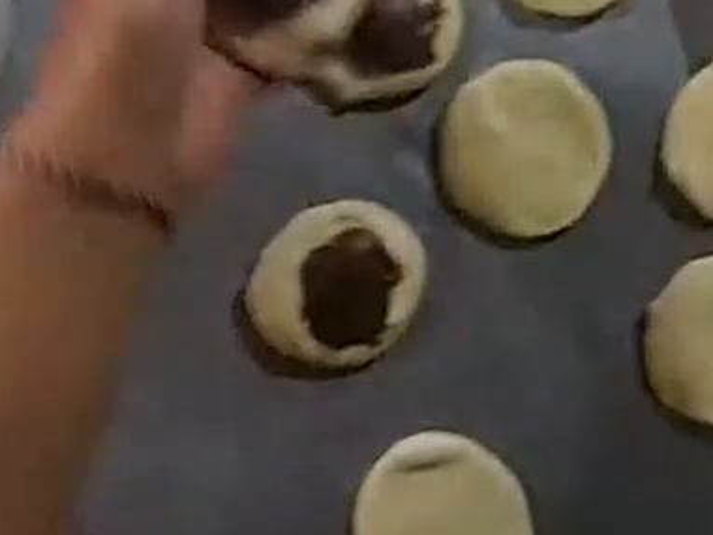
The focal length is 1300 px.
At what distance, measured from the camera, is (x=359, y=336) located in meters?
0.574

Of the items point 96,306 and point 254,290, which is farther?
point 254,290

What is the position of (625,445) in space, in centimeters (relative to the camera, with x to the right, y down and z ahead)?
(12.4, 8.2, 58.9)

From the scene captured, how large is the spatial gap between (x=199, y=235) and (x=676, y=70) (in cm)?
23.1

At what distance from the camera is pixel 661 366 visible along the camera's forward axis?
0.588 meters

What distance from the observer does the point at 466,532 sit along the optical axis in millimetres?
575

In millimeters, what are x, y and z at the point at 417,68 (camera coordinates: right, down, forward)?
(27, -89, 584)

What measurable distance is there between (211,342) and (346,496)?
0.091 metres

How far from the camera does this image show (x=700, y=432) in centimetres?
58.4

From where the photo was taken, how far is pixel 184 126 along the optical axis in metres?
0.395

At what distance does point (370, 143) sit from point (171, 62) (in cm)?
20.9

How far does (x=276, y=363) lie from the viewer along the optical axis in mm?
576

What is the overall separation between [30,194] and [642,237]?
31.7 centimetres

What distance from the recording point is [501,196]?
22.86 inches

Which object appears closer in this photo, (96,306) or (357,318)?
(96,306)

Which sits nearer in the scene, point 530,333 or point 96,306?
point 96,306

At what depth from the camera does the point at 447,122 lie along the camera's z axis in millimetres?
588

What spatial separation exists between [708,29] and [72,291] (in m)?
0.350

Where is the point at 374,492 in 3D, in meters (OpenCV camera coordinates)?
(0.008, 0.100, 0.575)

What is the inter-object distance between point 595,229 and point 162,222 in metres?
0.262

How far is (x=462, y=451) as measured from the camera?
574 mm
